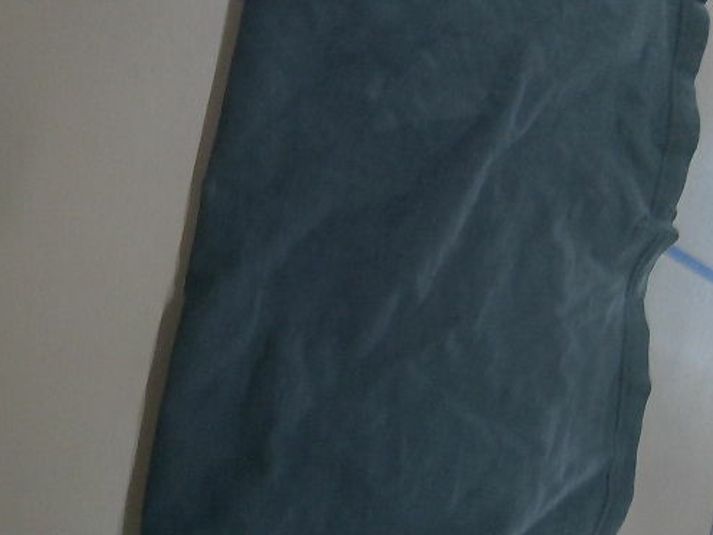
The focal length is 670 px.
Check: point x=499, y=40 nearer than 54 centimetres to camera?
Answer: Yes.
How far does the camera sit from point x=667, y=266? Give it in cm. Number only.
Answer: 53.2
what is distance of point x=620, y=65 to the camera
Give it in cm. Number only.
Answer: 47.2
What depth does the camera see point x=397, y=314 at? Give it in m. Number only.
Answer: 0.364
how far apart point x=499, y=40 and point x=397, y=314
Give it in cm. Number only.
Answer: 17.7
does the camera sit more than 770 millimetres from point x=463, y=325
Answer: No.
